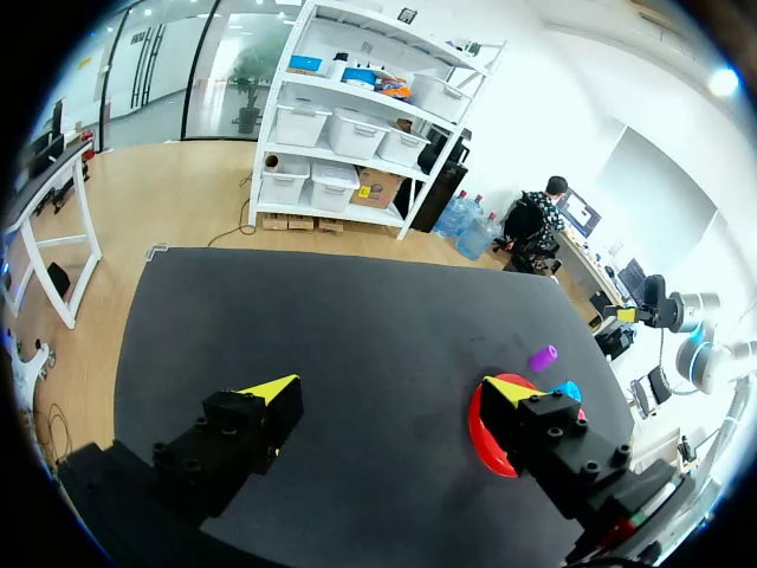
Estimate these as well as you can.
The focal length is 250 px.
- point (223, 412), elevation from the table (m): 0.180
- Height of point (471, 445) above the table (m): 0.000
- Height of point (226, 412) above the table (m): 0.181
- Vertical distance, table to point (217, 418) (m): 0.177
